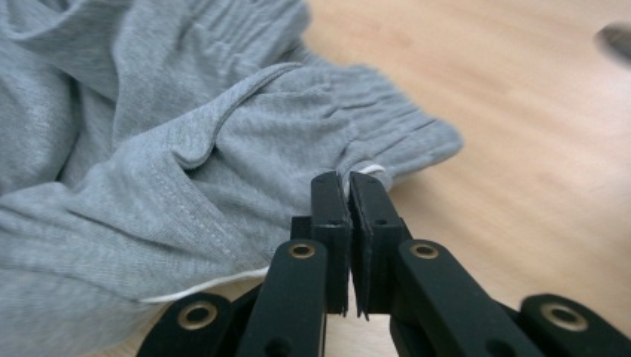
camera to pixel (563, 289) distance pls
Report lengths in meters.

Somewhere near 0.148 m.

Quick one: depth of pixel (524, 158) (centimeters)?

Approximately 18.3 cm.

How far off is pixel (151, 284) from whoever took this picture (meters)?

About 0.115 m.

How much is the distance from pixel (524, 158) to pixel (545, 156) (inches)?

That's roughly 0.5 in.

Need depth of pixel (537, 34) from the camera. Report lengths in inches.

Pixel (537, 34) sits about 9.4 in away.

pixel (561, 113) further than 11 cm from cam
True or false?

true

